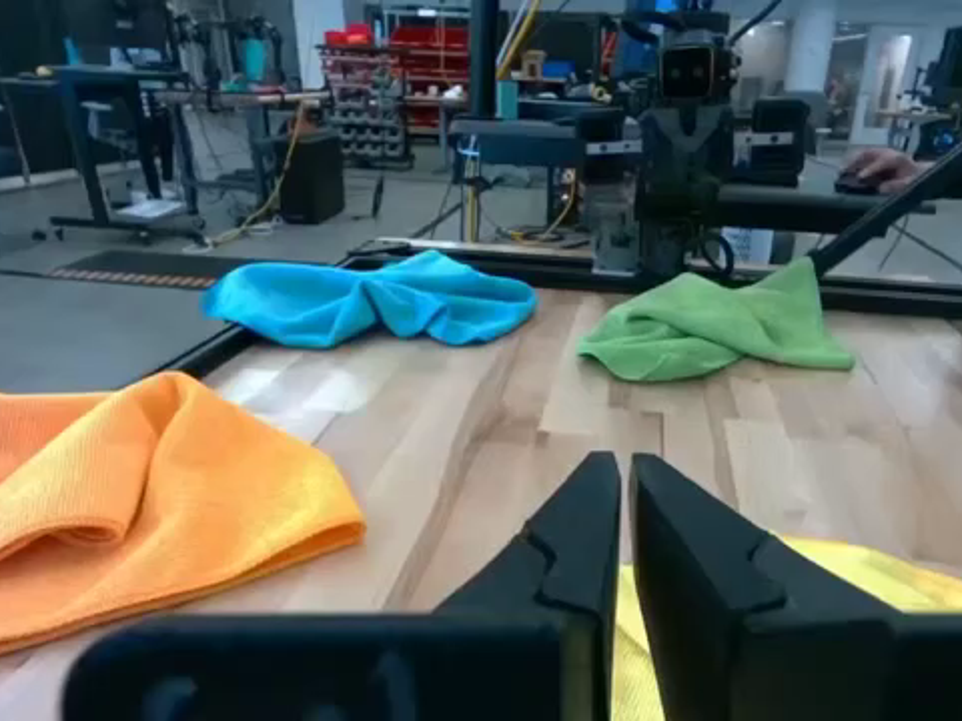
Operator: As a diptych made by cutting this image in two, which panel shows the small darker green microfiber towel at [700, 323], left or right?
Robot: right
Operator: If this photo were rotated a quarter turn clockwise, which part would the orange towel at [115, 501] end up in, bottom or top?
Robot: top
